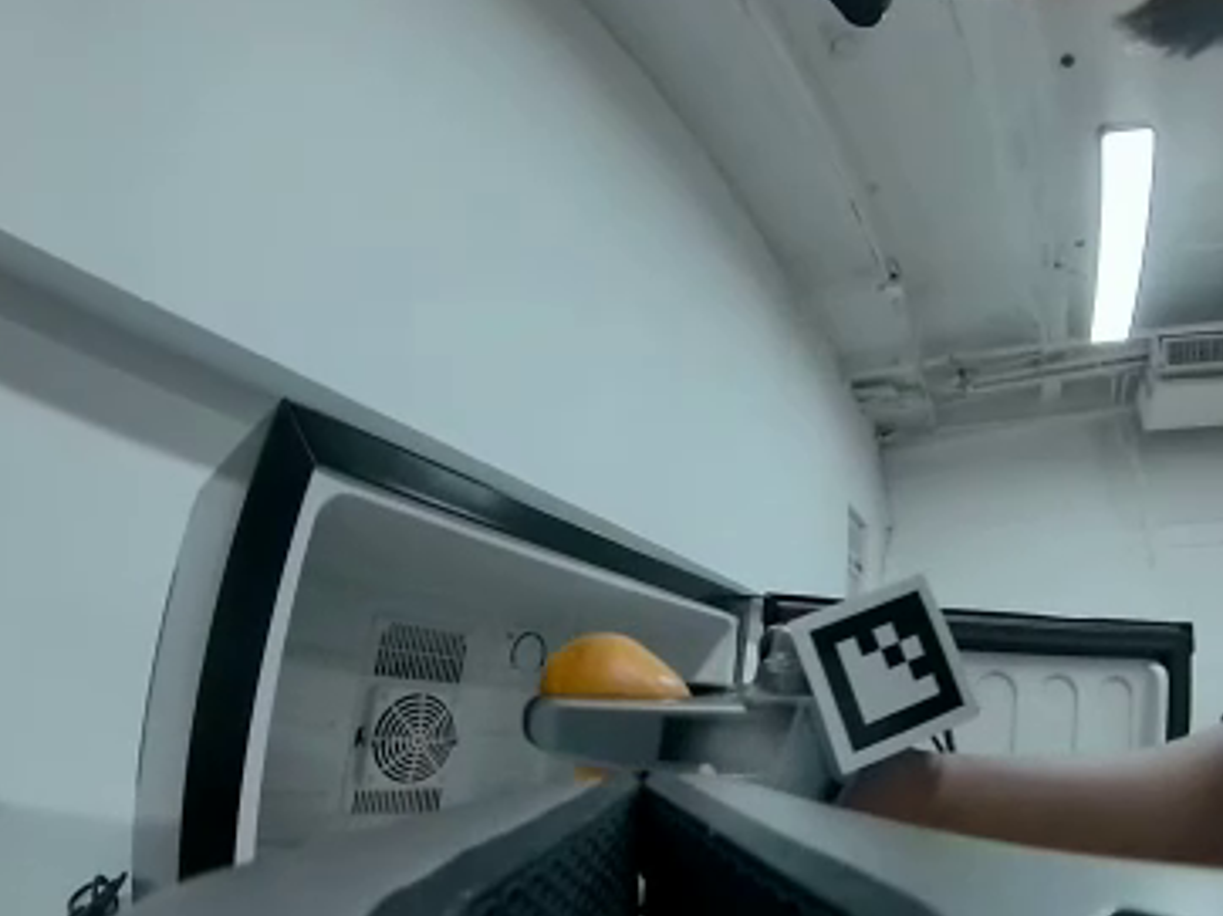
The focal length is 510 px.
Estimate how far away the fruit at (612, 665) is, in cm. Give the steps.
Real size ≈ 6.5 cm
Endpoints: (545, 665), (670, 665)
Size in pixels = 670 − 545 = 125 px
Depth = focal length × real size ÷ size in pixels = 510 × 6.5 ÷ 125 = 26.5 cm
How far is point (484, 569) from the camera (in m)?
0.332
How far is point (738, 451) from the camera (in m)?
1.724
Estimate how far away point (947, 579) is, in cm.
290.1
